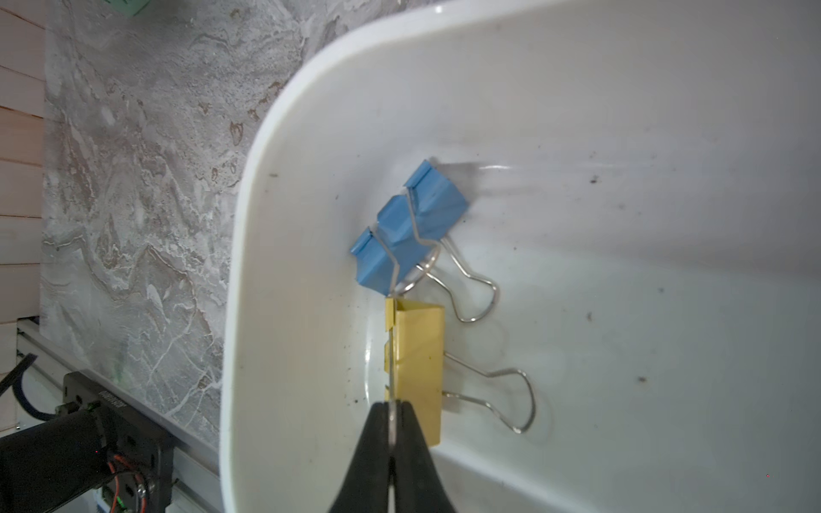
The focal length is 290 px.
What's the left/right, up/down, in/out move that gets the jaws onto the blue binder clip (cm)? right 0.4; up 4.1; forward 4.3
